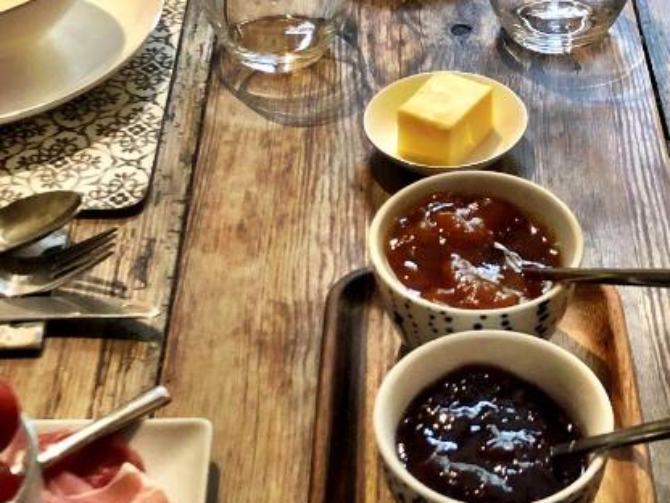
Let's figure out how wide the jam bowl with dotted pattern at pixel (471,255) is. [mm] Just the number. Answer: 91
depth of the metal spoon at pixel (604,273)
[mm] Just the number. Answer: 752
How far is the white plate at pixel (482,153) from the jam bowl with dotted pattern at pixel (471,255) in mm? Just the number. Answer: 113
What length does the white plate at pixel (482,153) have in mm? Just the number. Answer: 79
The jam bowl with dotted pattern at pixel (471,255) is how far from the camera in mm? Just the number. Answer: 784
